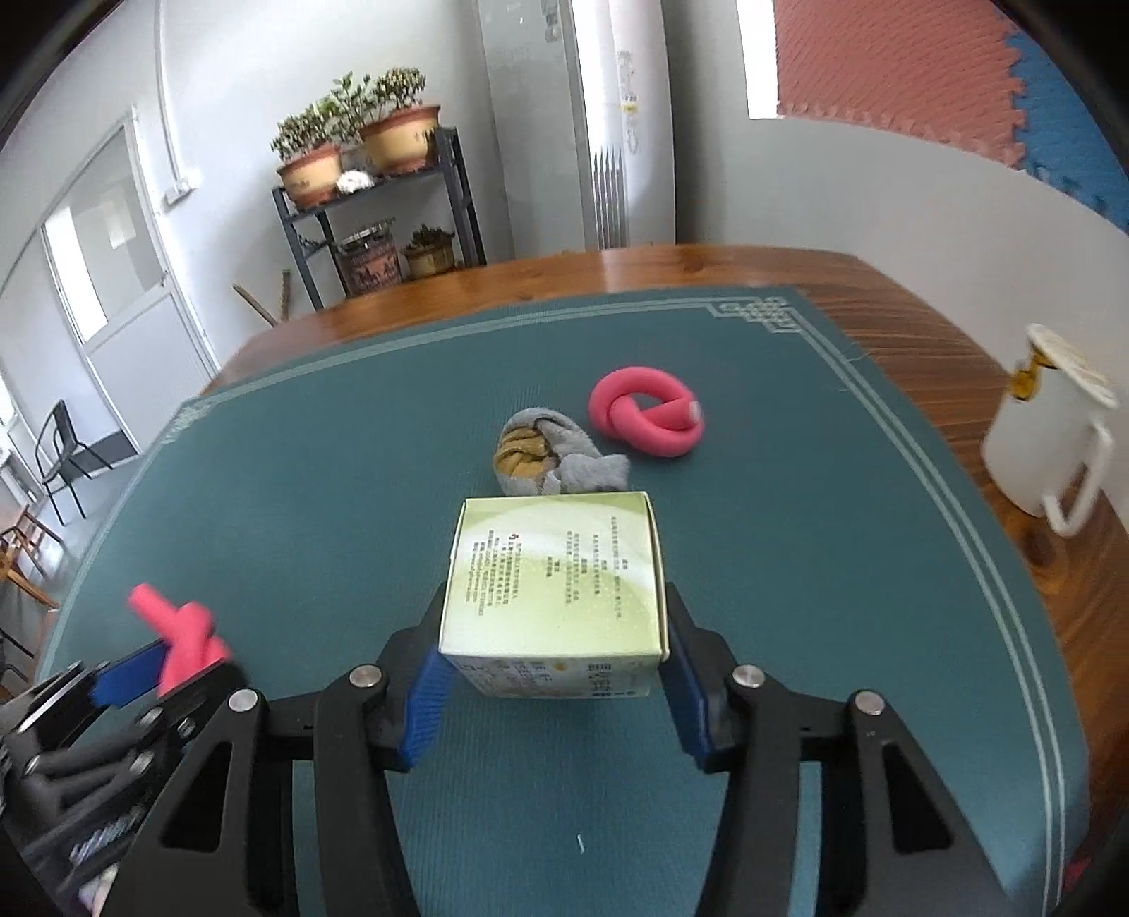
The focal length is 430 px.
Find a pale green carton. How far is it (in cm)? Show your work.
Location: (554, 606)
Edge pixels: (445, 599), (664, 593)
Span in pixels = √((664 − 445)² + (599 − 593)²) = 219 px
Actual span ≈ 5.0 cm
Distance = focal length × actual span / span in pixels = 430 × 5.0 / 219 = 9.8 cm
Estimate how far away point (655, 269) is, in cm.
43.2
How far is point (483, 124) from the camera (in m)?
1.08
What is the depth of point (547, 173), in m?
0.96
